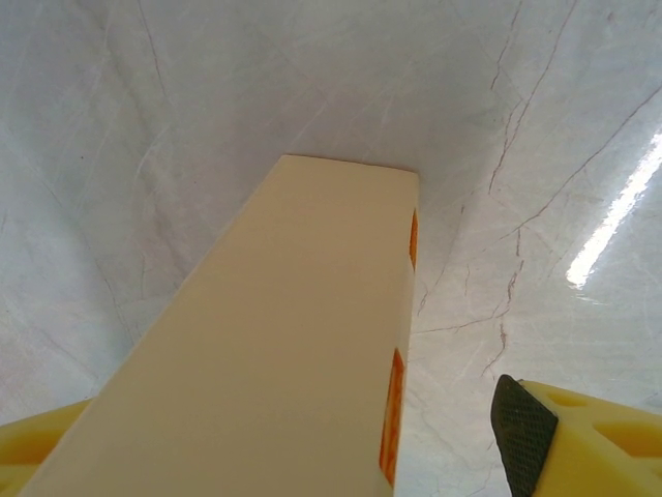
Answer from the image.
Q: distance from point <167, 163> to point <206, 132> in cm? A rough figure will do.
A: approx. 2 cm
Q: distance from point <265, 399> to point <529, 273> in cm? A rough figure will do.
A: approx. 10 cm
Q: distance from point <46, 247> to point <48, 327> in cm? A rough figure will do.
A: approx. 6 cm
